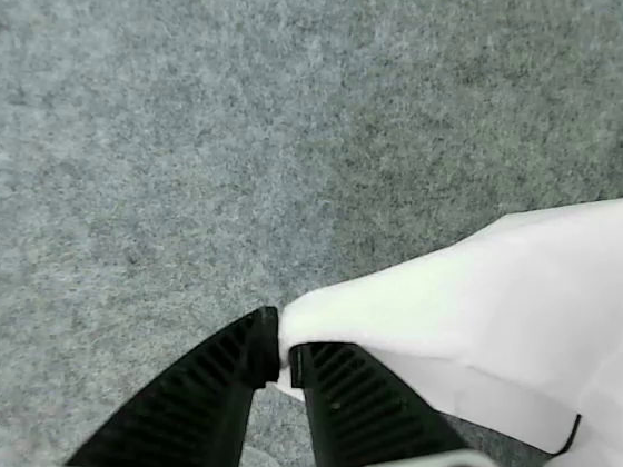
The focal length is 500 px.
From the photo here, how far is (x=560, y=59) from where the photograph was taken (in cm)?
14.8

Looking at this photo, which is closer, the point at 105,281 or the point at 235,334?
the point at 235,334

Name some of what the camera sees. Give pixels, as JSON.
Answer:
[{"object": "white shirt", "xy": [492, 313]}]

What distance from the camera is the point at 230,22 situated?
0.15 meters

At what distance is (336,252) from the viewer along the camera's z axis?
0.16 metres

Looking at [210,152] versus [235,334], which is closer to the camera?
[235,334]

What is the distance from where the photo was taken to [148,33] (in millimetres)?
149

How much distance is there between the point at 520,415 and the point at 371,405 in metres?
0.08

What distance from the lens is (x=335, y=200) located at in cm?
15.4

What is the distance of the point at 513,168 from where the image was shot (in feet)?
0.50

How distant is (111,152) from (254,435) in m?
0.10

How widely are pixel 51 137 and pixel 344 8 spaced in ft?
0.31

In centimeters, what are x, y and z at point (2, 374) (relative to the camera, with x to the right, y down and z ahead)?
(-10.0, 4.6, 16.2)

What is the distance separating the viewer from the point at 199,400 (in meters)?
0.09

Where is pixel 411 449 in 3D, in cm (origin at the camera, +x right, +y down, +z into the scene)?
(1.6, 3.5, 8.3)

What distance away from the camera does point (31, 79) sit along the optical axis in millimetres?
151

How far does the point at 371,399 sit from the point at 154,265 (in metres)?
0.09
